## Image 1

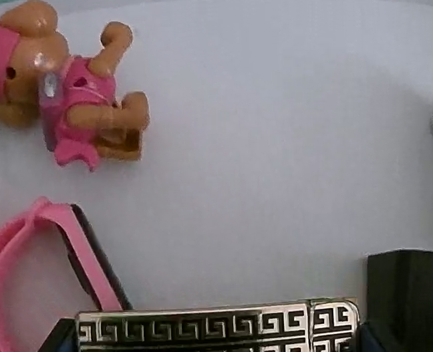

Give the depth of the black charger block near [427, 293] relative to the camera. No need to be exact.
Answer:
roughly 12 cm
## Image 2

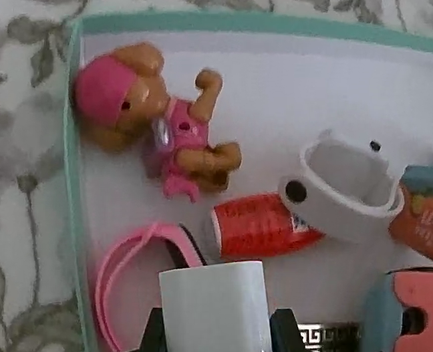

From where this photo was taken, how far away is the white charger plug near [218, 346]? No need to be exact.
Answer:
roughly 9 cm
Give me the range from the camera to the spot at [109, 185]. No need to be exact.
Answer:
roughly 18 cm
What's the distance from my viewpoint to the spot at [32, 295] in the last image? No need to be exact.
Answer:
roughly 16 cm
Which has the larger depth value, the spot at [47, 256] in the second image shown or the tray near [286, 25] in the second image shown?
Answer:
the tray near [286, 25] in the second image shown
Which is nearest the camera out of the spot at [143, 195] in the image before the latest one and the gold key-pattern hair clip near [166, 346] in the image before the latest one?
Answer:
the gold key-pattern hair clip near [166, 346] in the image before the latest one
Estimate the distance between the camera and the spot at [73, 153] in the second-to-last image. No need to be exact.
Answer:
roughly 13 cm
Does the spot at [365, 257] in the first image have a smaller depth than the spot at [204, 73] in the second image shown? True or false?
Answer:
true
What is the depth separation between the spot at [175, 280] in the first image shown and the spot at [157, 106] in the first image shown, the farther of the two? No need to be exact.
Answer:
roughly 2 cm
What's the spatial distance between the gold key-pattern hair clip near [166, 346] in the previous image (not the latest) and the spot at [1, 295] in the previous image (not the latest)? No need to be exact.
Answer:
roughly 7 cm
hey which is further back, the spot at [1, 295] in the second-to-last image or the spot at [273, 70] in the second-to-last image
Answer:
the spot at [273, 70] in the second-to-last image
